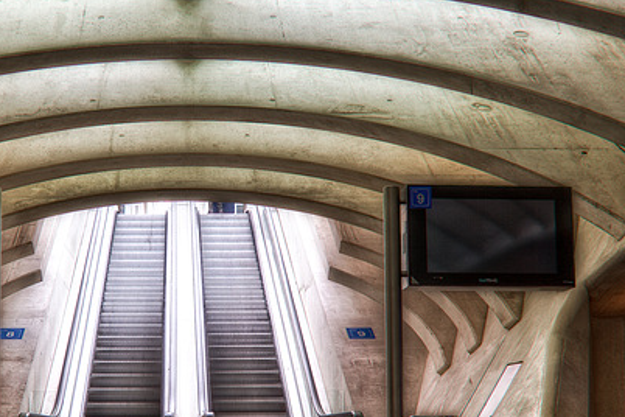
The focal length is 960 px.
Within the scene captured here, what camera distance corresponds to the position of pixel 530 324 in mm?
10001

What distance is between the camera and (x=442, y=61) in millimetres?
7355

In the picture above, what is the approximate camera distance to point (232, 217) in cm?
2224

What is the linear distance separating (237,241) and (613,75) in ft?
44.4

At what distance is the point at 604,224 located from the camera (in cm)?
892

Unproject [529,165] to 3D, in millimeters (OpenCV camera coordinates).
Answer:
(1880, -349, 8883)

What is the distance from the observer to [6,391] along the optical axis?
46.8 ft

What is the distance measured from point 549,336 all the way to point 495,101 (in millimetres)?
2273

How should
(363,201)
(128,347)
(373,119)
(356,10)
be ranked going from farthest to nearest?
(128,347) → (363,201) → (373,119) → (356,10)

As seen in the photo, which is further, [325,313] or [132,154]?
[325,313]

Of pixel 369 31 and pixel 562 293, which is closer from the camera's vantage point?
pixel 369 31

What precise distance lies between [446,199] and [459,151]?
0.72m

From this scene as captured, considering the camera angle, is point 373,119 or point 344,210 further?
point 344,210

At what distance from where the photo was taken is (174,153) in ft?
32.4

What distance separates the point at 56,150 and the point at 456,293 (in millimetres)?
5426

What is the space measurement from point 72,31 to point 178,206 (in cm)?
1467

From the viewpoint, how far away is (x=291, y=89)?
847 cm

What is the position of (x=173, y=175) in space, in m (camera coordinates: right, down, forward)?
(-1.61, -0.38, 11.02)

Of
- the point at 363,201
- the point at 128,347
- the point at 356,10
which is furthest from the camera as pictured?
the point at 128,347

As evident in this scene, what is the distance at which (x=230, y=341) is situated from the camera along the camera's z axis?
15170 mm

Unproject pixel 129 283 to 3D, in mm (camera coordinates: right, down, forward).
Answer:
(-3411, 1398, 17599)

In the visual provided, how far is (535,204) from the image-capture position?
27.6 feet

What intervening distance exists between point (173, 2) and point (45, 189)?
4351mm
